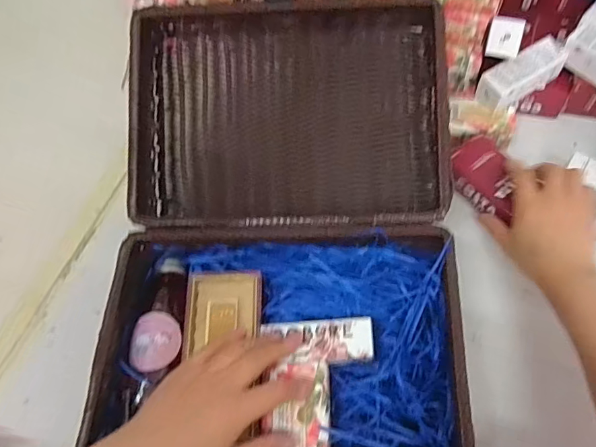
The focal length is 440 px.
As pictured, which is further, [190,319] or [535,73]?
[535,73]

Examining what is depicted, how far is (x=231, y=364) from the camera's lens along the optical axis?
351 millimetres

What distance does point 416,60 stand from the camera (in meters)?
0.457

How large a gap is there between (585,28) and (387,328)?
1.324ft

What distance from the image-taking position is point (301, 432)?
1.156 ft

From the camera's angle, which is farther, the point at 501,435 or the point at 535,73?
the point at 535,73

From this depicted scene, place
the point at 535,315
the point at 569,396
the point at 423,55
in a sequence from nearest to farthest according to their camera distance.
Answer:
1. the point at 569,396
2. the point at 535,315
3. the point at 423,55

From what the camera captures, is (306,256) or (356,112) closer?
(306,256)

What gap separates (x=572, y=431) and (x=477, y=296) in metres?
0.150

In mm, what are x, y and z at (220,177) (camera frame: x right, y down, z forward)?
(-76, -46, 474)

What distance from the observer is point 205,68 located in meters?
0.493

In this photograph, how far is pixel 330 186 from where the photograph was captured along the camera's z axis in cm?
46.7

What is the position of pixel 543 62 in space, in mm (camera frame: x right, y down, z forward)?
(277, -180, 470)

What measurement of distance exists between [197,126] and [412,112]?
22.5 centimetres

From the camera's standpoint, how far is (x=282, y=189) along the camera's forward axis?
0.468 metres

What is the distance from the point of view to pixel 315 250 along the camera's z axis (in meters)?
0.405

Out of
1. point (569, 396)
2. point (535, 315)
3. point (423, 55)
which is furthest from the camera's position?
point (423, 55)

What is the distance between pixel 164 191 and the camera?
1.576 ft

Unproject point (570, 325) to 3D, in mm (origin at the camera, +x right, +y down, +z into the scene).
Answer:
(237, 89, 345)

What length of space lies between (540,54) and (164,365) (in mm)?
505

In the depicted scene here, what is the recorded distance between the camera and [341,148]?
1.541ft

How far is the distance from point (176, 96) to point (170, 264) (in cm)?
17.9

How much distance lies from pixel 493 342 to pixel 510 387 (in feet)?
0.147
